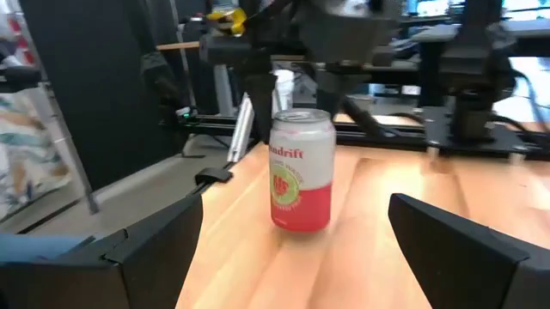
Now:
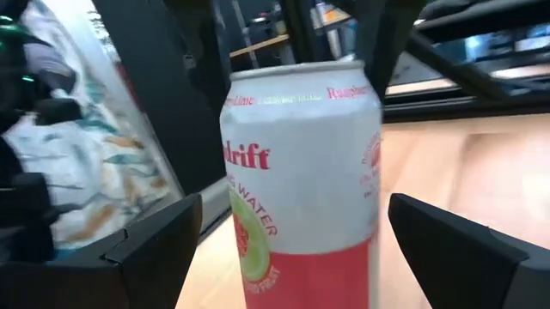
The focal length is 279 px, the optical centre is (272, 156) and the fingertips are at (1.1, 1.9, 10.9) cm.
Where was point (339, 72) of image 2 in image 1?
[323, 121]
